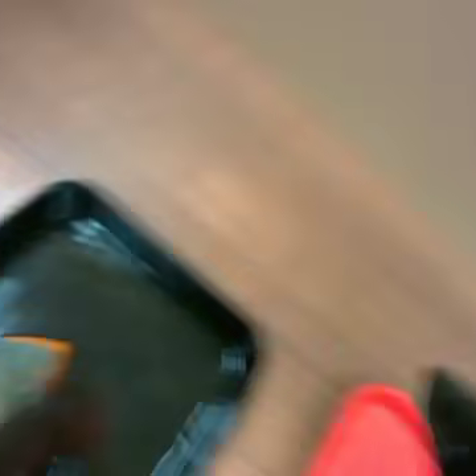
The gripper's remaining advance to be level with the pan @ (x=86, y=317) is 160 millimeters.
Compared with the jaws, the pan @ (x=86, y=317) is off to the left.
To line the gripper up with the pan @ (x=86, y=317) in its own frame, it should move 113 millimeters left and 99 millimeters down.
